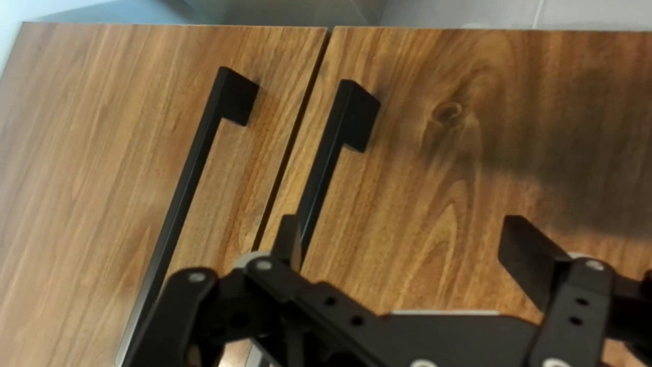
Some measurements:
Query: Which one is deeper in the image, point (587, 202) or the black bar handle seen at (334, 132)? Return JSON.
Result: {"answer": "black bar handle seen at (334, 132)"}
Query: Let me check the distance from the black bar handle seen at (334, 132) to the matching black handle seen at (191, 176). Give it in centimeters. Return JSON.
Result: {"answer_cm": 11.3}
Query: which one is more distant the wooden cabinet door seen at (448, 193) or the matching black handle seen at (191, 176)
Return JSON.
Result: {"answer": "matching black handle"}
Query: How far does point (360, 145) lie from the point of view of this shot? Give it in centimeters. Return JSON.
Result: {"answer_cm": 22.6}
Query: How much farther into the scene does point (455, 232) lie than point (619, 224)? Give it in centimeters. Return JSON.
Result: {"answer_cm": 3.3}
